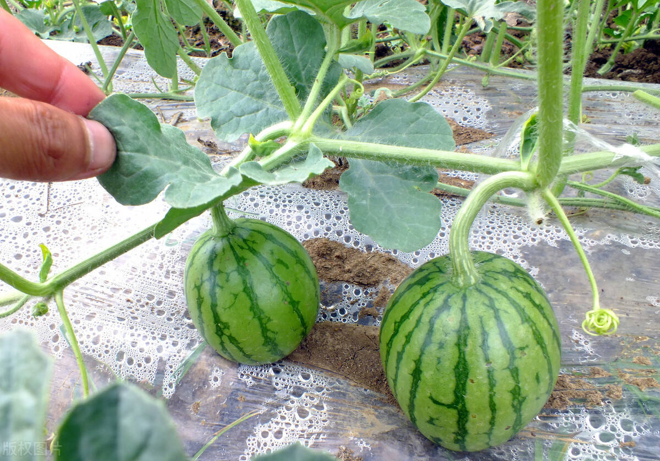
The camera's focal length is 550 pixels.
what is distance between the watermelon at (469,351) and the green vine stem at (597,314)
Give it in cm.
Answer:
4.9 centimetres
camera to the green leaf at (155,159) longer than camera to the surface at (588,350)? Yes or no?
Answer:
no
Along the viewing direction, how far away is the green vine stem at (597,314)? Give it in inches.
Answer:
8.1 inches
